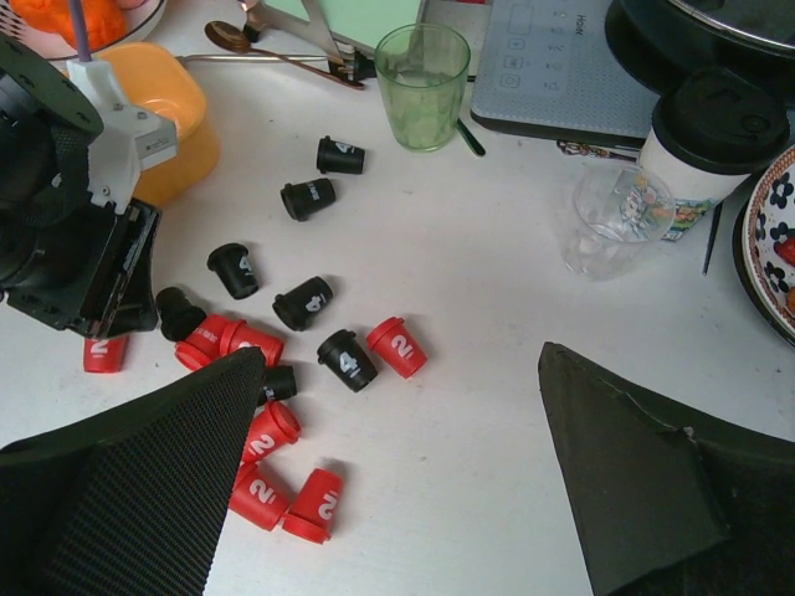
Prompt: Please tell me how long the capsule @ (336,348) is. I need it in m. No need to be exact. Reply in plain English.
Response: The longest visible dimension of the capsule @ (336,348) is 0.04 m.

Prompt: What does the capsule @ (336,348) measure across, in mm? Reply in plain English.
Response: In reality, the capsule @ (336,348) is 27 mm wide.

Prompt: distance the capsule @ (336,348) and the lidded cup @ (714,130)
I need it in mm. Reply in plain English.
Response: The capsule @ (336,348) and the lidded cup @ (714,130) are 301 mm apart.

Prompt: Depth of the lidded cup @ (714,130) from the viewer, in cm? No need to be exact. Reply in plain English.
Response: Relative to the camera, the lidded cup @ (714,130) sits at a depth of 32 cm.

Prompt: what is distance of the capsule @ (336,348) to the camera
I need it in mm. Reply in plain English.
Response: In this image, the depth of the capsule @ (336,348) is roughly 365 mm.

